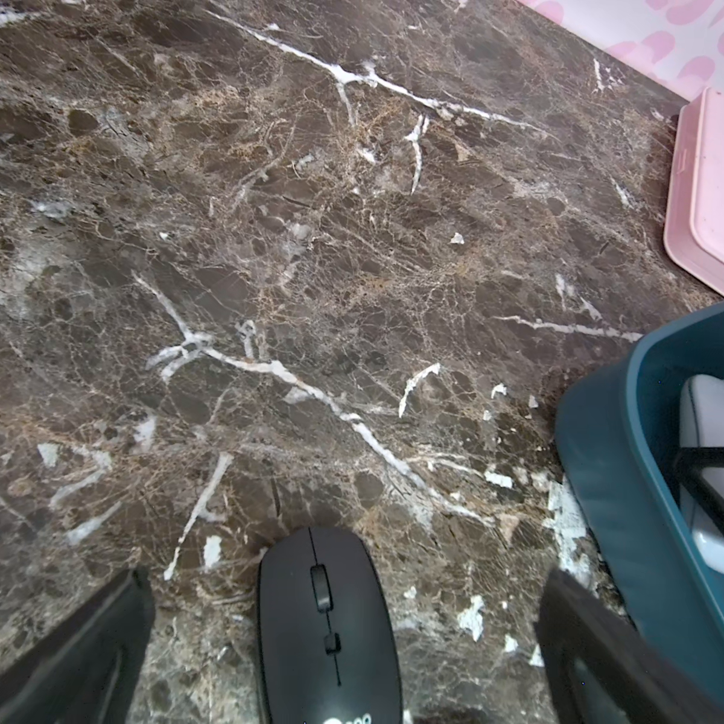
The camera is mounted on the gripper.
Does pointing the jaws straight at the black mouse @ x=329, y=665 require an upward or a downward shift in the gripper camera image?
Down.
What lateral correction lines the TCP up with the black mouse @ x=329, y=665 in cm?
0.5 centimetres to the left.
how far left or right do the fingers have to go to be in line with the white mouse @ x=719, y=413
[cm]
22.7 centimetres to the right.
How far in front of the end effector tip, along its axis, is the white mouse @ x=719, y=413 in cm?
14.1 centimetres.
